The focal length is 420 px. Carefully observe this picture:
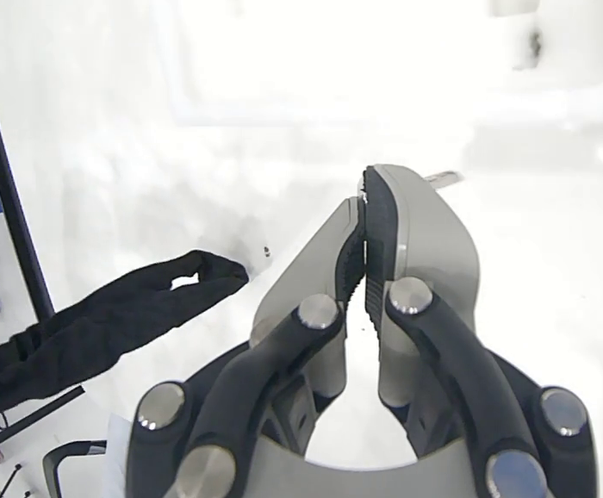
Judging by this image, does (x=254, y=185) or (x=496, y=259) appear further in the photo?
(x=254, y=185)

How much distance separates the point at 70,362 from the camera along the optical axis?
0.850 feet

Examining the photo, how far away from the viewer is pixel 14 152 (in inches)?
23.89

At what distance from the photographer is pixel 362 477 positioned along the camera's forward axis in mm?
64

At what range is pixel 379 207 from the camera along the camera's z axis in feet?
0.358

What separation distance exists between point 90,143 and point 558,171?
470 millimetres

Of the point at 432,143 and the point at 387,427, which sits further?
the point at 387,427

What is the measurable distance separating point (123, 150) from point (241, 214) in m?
0.166

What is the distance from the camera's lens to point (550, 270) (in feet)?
0.741

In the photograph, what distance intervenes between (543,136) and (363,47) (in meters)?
0.113

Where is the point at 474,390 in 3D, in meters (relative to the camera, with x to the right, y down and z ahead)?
(0.028, 0.024, 0.068)

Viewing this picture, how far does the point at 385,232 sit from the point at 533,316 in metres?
0.190

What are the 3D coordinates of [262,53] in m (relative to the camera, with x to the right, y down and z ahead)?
(-0.028, -0.124, 0.257)

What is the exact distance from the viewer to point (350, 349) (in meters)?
0.351

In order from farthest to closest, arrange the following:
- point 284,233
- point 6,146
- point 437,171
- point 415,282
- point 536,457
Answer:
point 6,146
point 284,233
point 437,171
point 415,282
point 536,457

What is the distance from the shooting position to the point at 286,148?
1.036 ft

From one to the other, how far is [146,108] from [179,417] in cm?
38.2

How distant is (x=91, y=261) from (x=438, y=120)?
50.4cm

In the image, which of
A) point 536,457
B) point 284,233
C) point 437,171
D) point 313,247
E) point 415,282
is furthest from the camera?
point 284,233

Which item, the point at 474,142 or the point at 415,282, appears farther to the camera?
the point at 474,142

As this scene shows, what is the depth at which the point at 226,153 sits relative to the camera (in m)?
0.357

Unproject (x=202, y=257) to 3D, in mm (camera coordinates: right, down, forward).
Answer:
(-86, 6, 378)

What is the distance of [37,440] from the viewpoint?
12.081 ft
